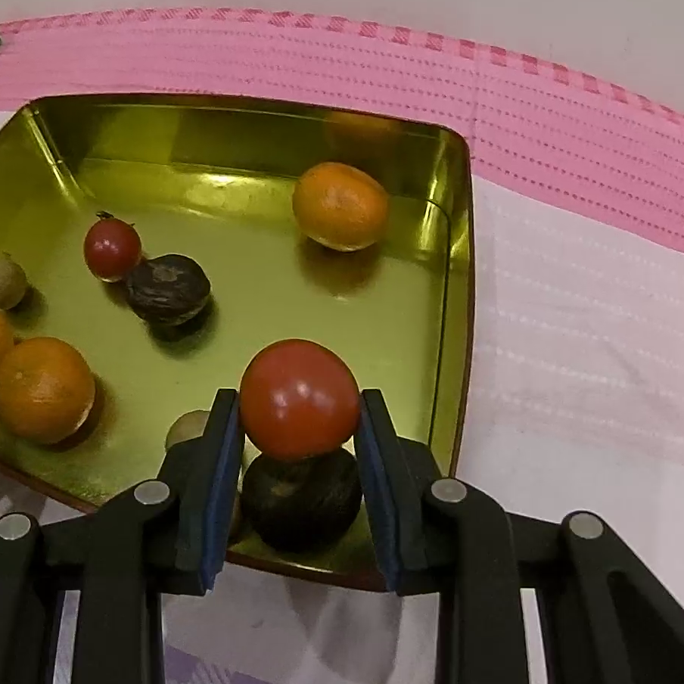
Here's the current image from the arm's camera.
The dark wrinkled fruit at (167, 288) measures 3 centimeters across.
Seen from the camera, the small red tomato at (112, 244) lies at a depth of 19 centimeters.
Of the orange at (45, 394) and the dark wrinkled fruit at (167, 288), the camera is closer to the orange.
